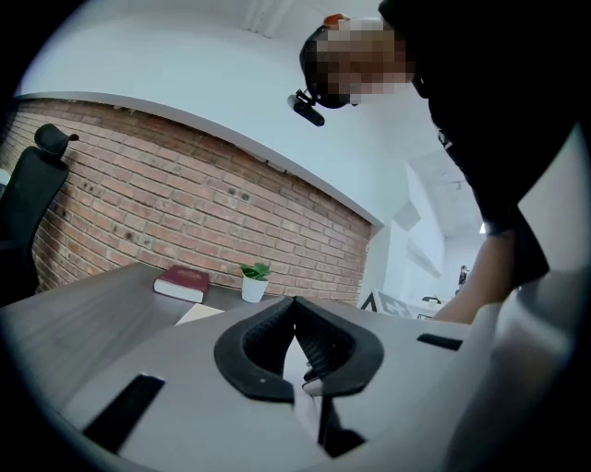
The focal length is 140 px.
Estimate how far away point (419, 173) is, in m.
1.282
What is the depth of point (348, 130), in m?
0.925
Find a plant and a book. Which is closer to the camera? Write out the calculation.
Plant: pixel (259, 271), depth ≈ 57.5 cm
Book: pixel (181, 282), depth ≈ 35.6 cm
Depths: 35.6 < 57.5
Closer to the camera: book
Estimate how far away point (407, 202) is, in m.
0.944
